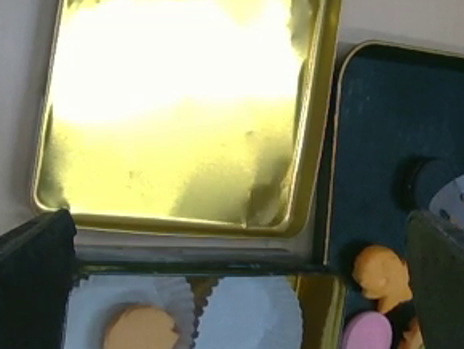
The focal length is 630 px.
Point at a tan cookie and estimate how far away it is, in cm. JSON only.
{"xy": [140, 338], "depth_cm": 33.6}
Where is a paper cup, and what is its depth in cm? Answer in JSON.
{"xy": [250, 322], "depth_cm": 38.3}
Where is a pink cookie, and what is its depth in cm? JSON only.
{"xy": [367, 336], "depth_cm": 44.6}
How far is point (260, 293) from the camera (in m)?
0.38
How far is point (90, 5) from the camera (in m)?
0.33
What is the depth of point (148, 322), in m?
0.34
